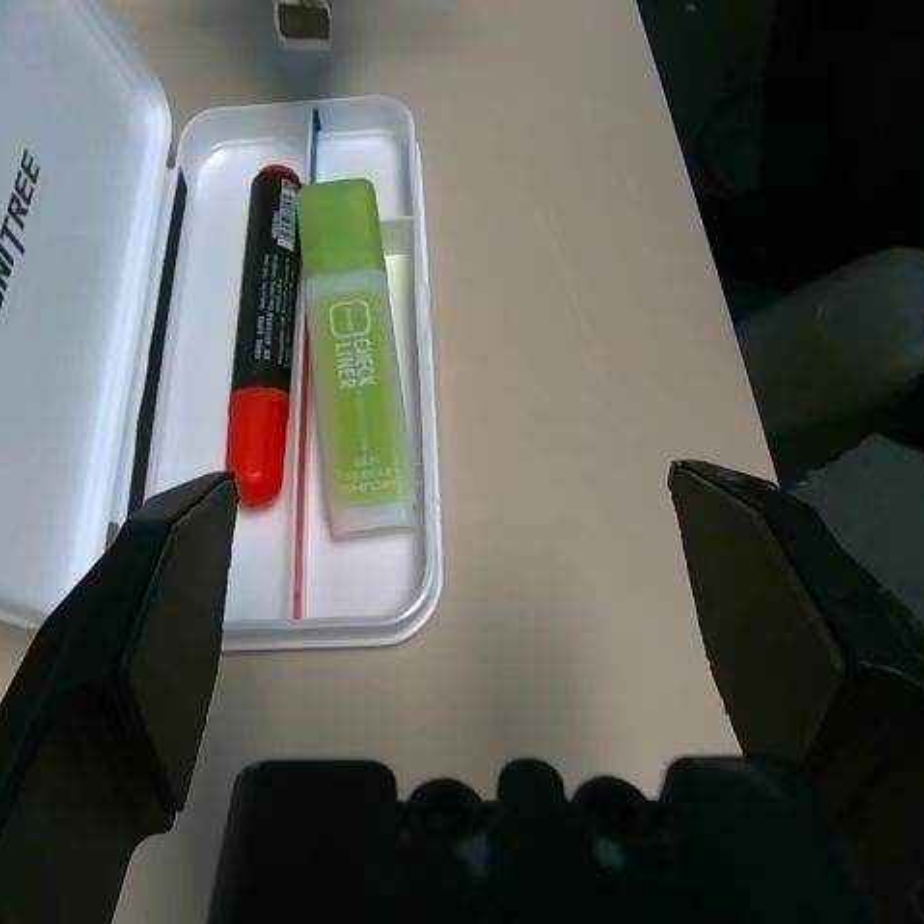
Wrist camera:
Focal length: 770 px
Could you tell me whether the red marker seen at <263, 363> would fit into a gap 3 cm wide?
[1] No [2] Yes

[2] Yes

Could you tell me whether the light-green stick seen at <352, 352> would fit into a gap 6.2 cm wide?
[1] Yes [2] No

[1] Yes

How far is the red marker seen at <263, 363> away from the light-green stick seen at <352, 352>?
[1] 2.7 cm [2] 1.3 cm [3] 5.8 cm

[1] 2.7 cm

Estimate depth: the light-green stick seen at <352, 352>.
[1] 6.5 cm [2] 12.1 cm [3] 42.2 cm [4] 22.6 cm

[4] 22.6 cm

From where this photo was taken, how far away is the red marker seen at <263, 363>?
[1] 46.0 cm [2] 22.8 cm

[2] 22.8 cm

